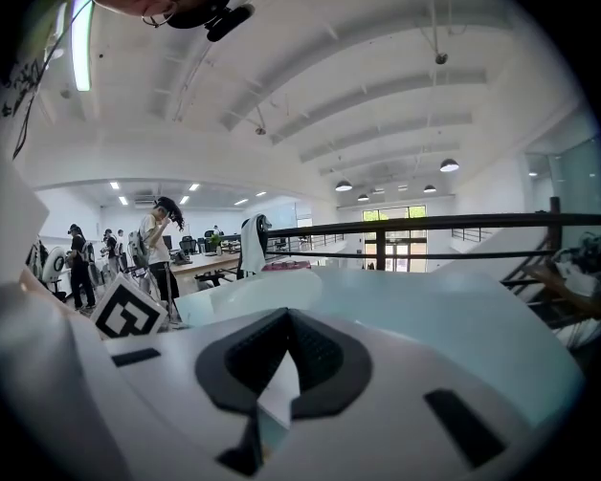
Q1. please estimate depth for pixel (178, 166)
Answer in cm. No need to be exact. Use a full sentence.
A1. Along the camera's viewing axis, pixel (178, 166) is 222 cm out.

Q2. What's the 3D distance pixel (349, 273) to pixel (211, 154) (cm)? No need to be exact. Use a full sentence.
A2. Pixel (349, 273) and pixel (211, 154) sit about 377 cm from each other.

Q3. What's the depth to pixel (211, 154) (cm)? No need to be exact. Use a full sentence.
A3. Relative to the camera, pixel (211, 154) sits at a depth of 276 cm.

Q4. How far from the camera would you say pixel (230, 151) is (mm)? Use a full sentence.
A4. Pixel (230, 151) lies at roughly 3102 mm from the camera.

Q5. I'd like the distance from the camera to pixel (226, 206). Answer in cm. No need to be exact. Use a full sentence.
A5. The distance between the lens and pixel (226, 206) is 583 cm.

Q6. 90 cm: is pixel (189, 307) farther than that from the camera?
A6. no

